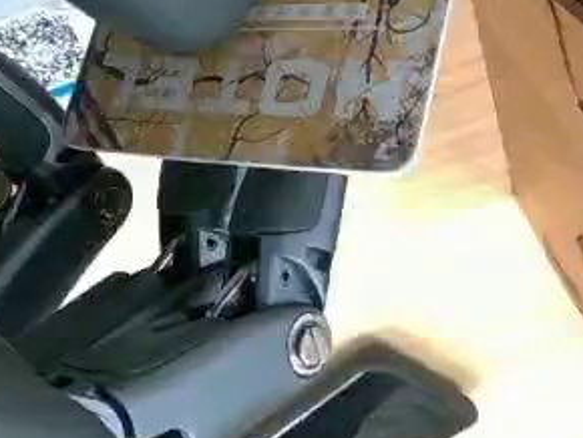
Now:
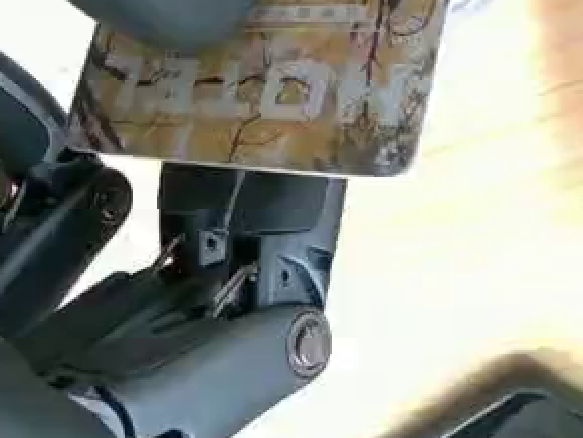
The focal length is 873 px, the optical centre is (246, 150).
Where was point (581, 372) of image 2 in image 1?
[425, 350]
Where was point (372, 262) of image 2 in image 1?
hidden
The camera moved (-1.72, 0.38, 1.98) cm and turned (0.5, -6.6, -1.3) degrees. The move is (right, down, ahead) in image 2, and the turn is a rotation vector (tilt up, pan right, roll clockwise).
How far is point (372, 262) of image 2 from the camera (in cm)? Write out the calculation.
Match in image 1: hidden, so can't triangulate
Estimated depth ≈ 31.7 cm
